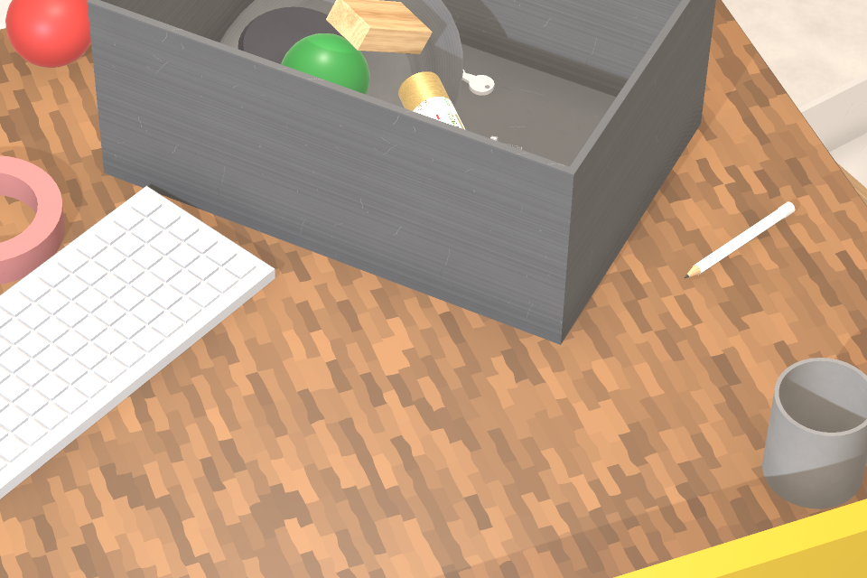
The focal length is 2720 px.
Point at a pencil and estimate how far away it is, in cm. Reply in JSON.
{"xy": [741, 239], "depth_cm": 200.7}
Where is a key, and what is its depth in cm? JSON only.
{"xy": [479, 83], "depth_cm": 212.2}
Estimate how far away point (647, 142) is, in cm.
197.1
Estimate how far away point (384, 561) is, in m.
1.81
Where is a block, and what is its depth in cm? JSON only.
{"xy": [379, 26], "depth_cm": 197.4}
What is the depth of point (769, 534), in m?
1.51
